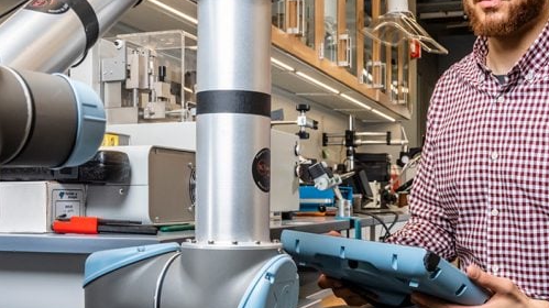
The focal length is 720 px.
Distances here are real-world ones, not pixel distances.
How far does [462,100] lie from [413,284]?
620 millimetres

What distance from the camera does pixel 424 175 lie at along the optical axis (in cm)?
147

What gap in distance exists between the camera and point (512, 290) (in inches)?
38.4

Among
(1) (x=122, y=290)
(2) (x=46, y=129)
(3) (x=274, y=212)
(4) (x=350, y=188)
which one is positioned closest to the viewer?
(2) (x=46, y=129)

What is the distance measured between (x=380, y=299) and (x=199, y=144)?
46 centimetres

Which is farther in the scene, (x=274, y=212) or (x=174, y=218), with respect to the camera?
(x=274, y=212)

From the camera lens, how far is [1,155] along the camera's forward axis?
62 centimetres

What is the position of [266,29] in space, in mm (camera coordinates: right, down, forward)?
(-8, -134, 786)

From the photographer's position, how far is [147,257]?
782 mm

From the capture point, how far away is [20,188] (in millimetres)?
1232

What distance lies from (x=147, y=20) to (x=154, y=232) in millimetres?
1360

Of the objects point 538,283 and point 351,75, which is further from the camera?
point 351,75

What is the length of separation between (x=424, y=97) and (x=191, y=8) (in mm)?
5718

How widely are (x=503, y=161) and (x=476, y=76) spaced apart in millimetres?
217

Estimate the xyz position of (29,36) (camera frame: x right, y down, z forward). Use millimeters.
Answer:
(-239, -113, 712)

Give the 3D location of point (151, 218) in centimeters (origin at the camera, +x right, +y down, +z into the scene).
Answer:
(-21, 11, 123)

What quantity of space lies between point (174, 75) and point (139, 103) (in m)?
0.19

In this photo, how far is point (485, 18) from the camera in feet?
4.37

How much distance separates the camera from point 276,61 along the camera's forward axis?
9.61ft

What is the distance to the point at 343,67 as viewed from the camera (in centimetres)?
362

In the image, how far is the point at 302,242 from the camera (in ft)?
3.16

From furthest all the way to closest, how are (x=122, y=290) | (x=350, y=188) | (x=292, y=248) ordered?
(x=350, y=188) → (x=292, y=248) → (x=122, y=290)

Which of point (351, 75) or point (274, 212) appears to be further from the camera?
point (351, 75)
